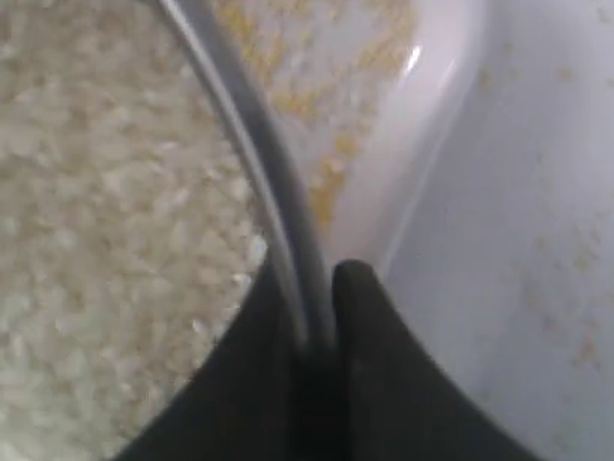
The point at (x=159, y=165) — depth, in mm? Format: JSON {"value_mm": 131}
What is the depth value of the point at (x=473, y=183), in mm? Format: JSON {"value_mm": 199}
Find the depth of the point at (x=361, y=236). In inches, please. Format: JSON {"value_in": 8.0}
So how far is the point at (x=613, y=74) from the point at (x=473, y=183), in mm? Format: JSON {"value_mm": 46}
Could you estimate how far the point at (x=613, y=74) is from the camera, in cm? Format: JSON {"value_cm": 19.1}
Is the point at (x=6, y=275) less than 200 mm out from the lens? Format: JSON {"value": true}
